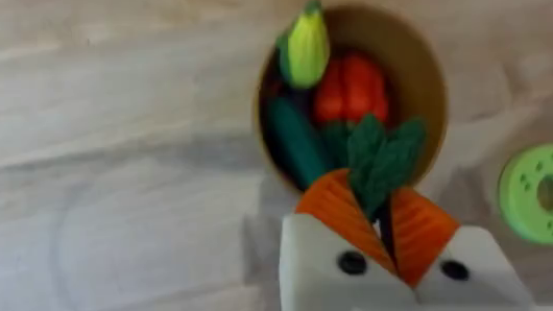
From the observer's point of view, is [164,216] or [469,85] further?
[469,85]

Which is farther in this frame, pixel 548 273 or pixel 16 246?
pixel 548 273

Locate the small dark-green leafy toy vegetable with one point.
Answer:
[381, 161]

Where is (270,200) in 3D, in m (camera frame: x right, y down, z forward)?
(-0.005, 0.043, 0.353)

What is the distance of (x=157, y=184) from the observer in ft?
1.132

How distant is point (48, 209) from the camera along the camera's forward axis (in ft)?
1.096

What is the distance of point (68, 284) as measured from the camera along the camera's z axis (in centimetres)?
32.8

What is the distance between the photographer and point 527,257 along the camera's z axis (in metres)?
0.371

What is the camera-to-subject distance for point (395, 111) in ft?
1.076

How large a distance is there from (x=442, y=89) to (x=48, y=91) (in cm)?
33.3

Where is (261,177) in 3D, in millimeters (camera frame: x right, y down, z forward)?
(-14, 21, 354)

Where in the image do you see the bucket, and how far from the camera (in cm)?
[437, 79], 27.6 cm

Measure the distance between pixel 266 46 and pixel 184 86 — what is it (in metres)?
0.086

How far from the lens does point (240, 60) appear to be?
1.186ft

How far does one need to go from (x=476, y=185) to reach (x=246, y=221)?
225mm

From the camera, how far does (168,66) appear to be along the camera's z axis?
1.165 feet

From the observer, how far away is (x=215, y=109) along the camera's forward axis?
1.167ft

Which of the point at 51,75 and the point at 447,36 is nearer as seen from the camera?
the point at 51,75

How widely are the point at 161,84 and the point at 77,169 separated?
108 mm
